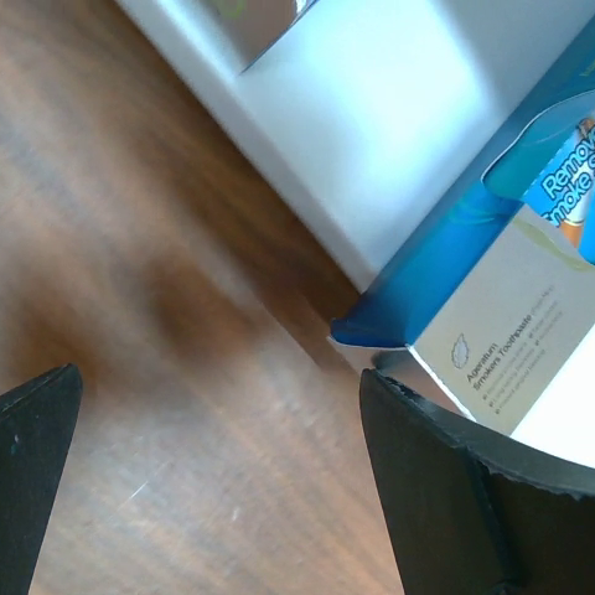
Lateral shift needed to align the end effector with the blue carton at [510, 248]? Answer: right by 83 mm
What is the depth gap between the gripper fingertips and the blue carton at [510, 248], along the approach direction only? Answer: about 19 mm
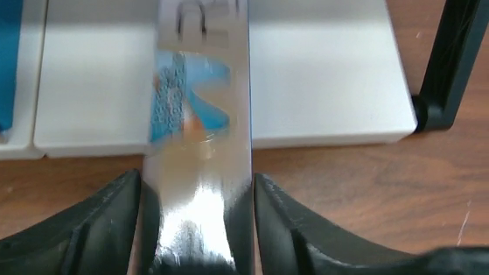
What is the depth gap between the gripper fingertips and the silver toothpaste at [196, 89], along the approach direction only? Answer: about 32 mm
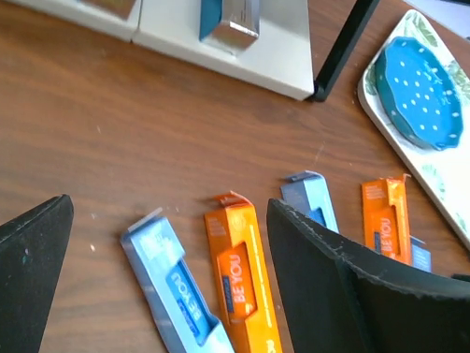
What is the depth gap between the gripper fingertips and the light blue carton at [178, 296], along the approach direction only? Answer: about 25 mm
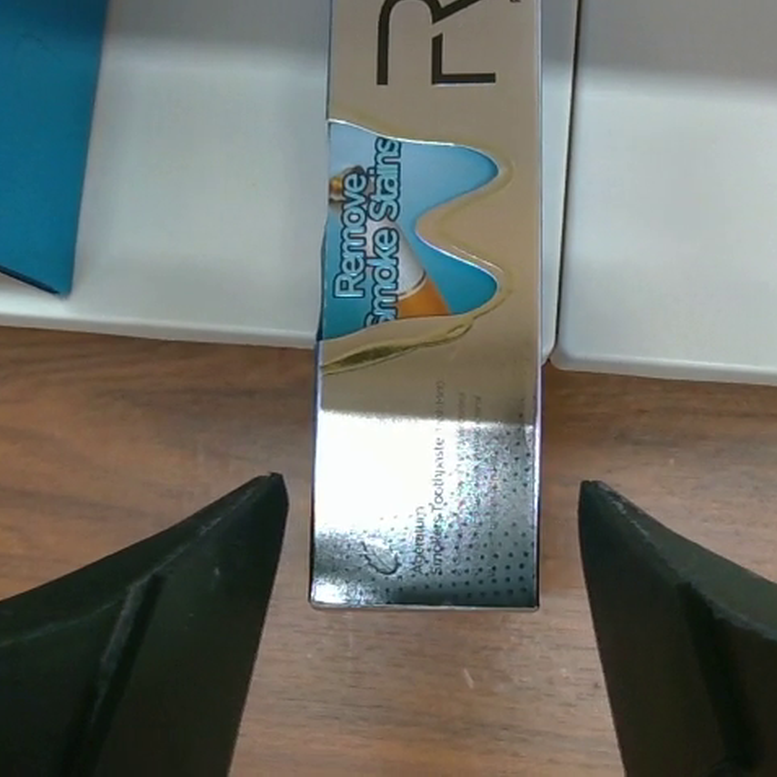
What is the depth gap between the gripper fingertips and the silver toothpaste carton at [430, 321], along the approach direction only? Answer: about 20 mm
